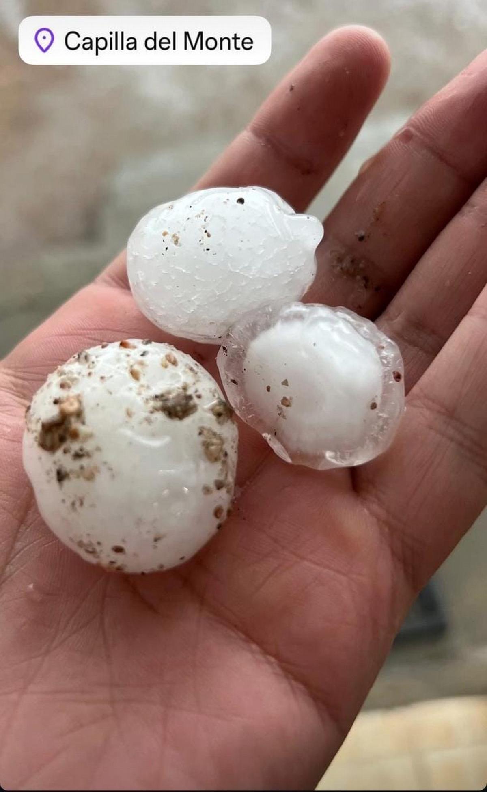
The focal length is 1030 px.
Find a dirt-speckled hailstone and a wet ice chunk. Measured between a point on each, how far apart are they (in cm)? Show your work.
Dirt-speckled hailstone: pixel (131, 455), depth ≈ 17.8 cm
Wet ice chunk: pixel (220, 258), depth ≈ 20.3 cm
Gap in the image plane ≈ 4.0 cm
Depth gap = 20.3 − 17.8 = 2.5 cm
Straight-line distance = √(gap in the image plane² + depth gap²) = √(4.0² + 2.5²) = 4.7 cm
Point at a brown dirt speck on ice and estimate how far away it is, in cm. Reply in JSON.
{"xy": [61, 424], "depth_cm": 17.9}
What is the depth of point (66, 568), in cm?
19.6
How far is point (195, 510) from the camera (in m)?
0.182
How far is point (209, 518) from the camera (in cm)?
18.5
